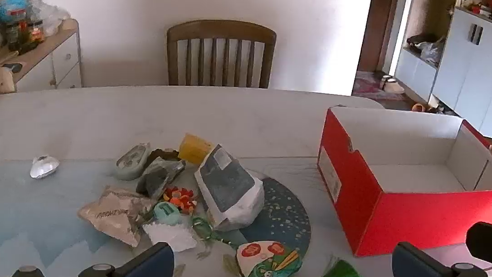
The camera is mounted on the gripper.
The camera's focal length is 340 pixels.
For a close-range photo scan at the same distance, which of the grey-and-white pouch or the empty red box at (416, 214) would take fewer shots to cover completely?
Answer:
the grey-and-white pouch
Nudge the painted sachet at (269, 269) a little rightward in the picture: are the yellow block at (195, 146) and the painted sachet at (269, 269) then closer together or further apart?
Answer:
further apart
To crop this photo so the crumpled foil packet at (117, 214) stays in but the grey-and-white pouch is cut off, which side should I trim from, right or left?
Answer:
right
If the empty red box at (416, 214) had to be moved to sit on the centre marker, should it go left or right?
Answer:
left
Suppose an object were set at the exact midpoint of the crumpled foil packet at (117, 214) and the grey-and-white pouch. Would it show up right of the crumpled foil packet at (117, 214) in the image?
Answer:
yes
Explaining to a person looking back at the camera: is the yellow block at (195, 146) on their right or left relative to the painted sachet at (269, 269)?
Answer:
right
